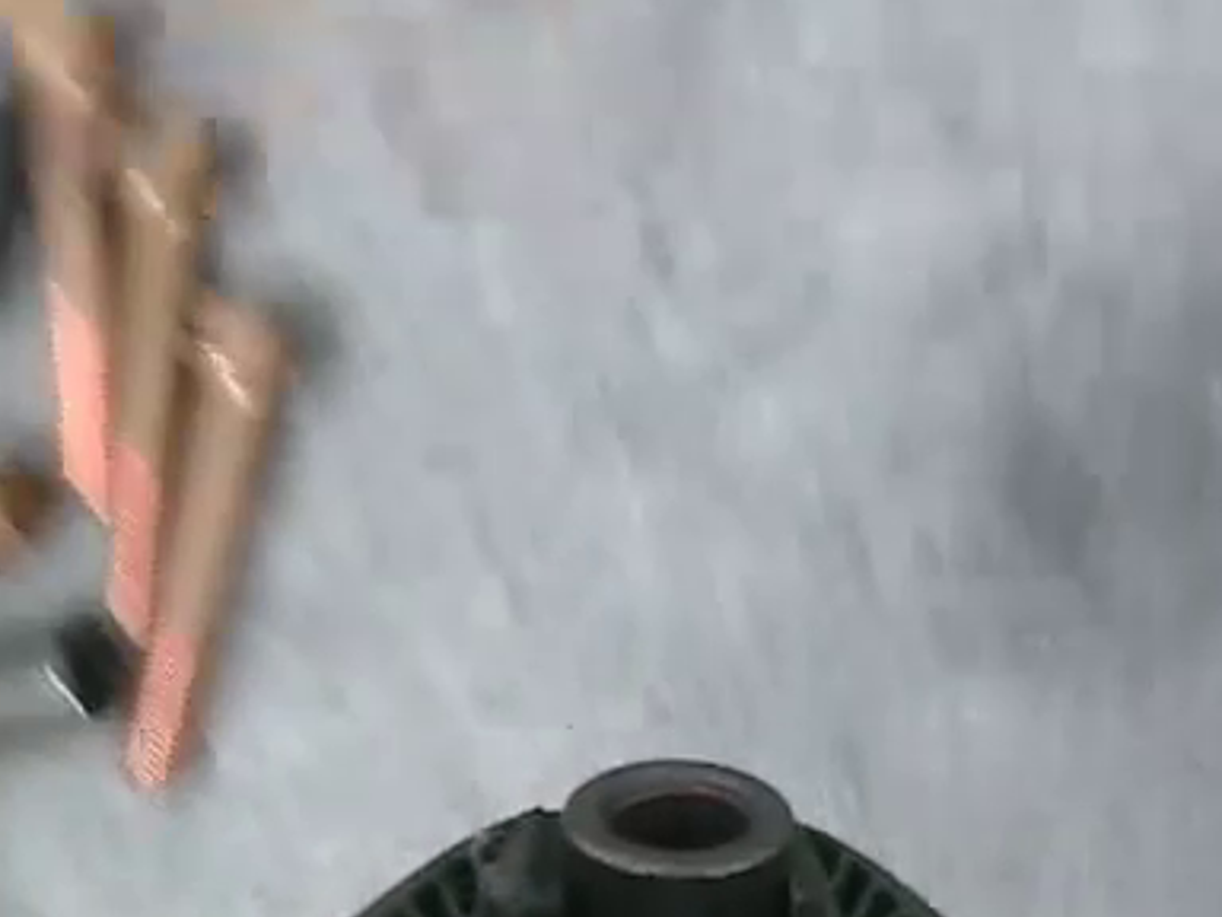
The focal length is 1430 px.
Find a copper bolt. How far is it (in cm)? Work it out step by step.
Position in the image: (240, 364)
Opposite edges: (174, 776), (247, 307)
Size in pixels = √((247 - 174)² + (776 - 307)²) = 475 px
Actual size ≈ 7.5 cm
Depth = focal length × actual size / size in pixels = 1430 × 7.5 / 475 = 22.6 cm
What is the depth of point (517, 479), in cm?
22.8
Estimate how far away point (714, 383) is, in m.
0.224
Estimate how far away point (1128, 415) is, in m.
0.218
